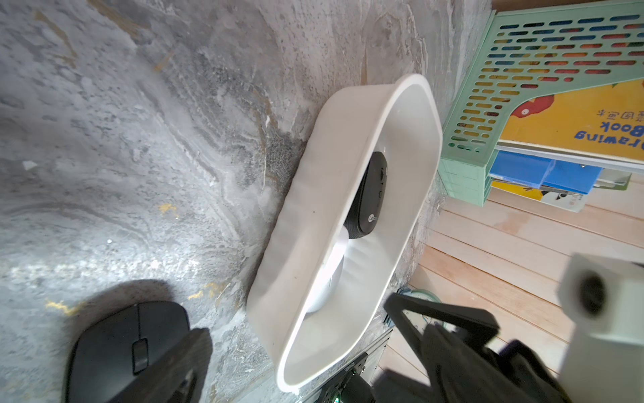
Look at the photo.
How far from the tips of my gripper is the black mouse at (122, 349)?
Answer:
10.6 cm
